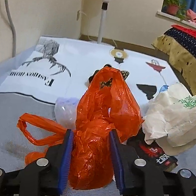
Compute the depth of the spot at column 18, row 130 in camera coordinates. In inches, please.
8.9 in

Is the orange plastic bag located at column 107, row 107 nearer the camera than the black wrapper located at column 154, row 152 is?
yes

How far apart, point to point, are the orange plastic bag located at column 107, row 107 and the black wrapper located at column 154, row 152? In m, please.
0.131 m

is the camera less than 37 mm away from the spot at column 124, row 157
no

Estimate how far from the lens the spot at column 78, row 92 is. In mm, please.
333 mm

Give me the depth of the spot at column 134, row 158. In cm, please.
8.6 cm

